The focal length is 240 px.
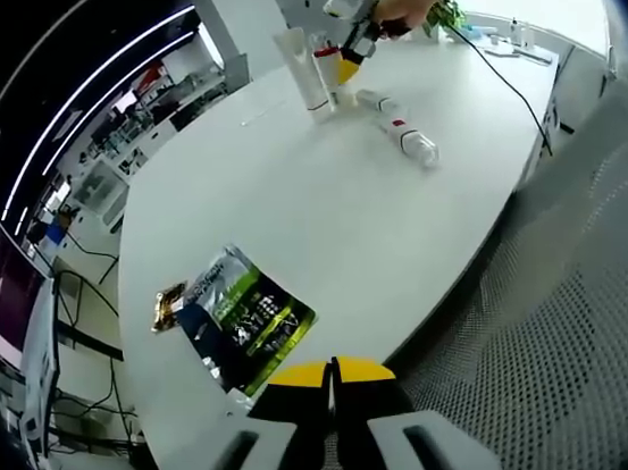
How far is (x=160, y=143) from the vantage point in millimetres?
1861

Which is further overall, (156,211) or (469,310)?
(156,211)

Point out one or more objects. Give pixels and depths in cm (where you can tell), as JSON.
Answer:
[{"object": "green plant", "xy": [450, 15]}, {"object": "small gold wrapper", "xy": [169, 303], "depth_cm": 26.6}, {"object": "clear slim bottle", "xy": [404, 133]}, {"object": "flat green-and-black foil pouch", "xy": [244, 316], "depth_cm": 21.7}]

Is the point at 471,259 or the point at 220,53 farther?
the point at 220,53

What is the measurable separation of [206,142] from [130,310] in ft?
1.590

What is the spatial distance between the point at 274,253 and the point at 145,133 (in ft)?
8.567

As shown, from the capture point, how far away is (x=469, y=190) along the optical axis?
0.707ft

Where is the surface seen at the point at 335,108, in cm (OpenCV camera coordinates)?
(3.7, -23.6, 40.1)

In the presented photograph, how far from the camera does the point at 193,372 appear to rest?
199 mm

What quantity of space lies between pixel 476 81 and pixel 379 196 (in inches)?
18.05

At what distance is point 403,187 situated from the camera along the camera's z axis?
247 millimetres

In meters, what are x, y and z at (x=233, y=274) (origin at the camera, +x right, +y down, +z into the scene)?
(-0.091, 0.043, 0.255)

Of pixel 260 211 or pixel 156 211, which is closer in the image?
pixel 260 211

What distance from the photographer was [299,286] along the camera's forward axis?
21.9 centimetres

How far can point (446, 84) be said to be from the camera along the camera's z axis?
38.6 centimetres

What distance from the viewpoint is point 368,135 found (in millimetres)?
331

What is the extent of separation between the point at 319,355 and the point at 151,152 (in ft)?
8.118

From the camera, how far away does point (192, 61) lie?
3192mm
